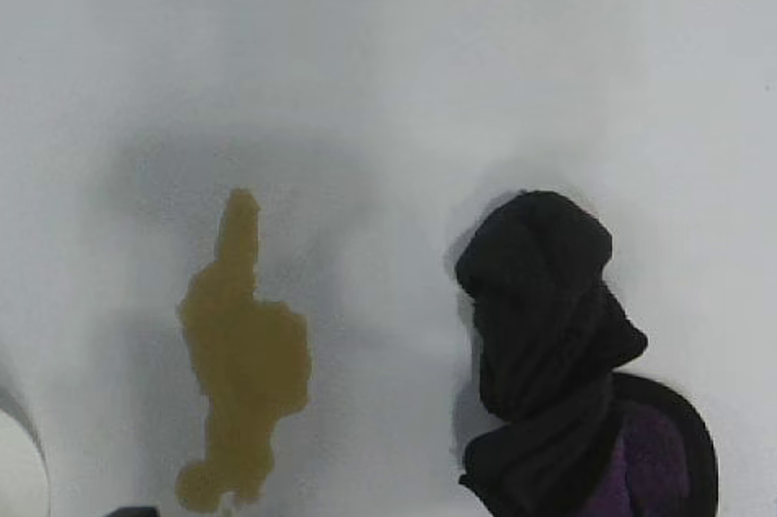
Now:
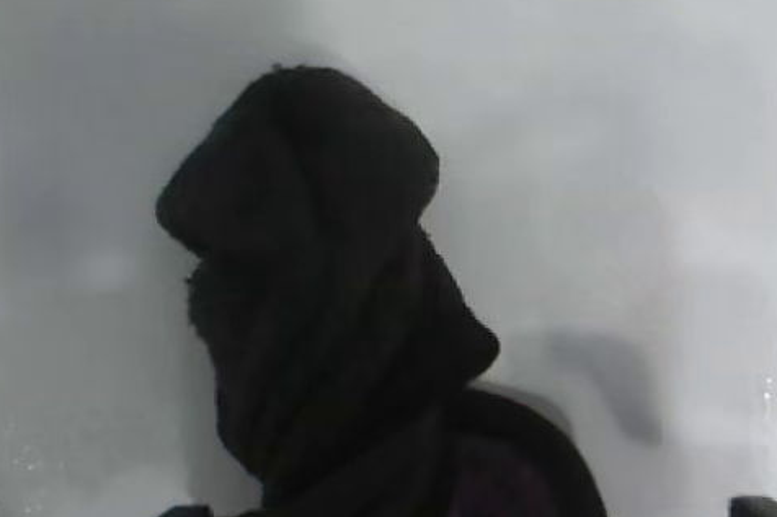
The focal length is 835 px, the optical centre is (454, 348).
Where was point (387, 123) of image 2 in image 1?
[583, 219]
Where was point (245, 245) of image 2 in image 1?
[508, 284]
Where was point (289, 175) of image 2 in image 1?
[531, 247]
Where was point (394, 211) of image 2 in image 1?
[588, 265]
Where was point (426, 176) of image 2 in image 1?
[606, 247]
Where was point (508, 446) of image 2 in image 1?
[651, 405]
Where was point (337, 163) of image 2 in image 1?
[557, 241]
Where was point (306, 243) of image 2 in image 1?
[541, 282]
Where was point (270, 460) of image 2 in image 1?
[518, 401]
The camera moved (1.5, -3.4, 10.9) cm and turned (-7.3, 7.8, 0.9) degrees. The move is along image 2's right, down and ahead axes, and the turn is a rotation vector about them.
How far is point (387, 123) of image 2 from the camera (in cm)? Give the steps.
Match in image 1: (583, 219)
Lens distortion: small
With the camera's turn undone = (583, 219) rotated by (7.3, -7.8, -0.9) degrees = (467, 108)
Shift in x = 467 - 387 = 80 px
Pixels from centre = 467 - 454 = 13 px
Depth = (focal length · move right - pixels from centre · move ahead) / shift = (835 · 1.5 - 13 · 10.9) / 80 = (1252.5 - 141.7) / 80 = 1110.8 / 80 = 13.9 cm
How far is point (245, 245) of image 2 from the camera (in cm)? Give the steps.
Match in image 1: (508, 284)
Lens distortion: small
With the camera's turn undone = (508, 284) rotated by (7.3, -7.8, -0.9) degrees = (392, 175)
Shift in x = 392 - 245 = 147 px
Pixels from centre = 392 - 454 = -62 px
Depth = (focal length · move right - pixels from centre · move ahead) / shift = (835 · 1.5 - (-62) · 10.9) / 147 = (1252.5 - (-675.8)) / 147 = 1928.3 / 147 = 13.1 cm
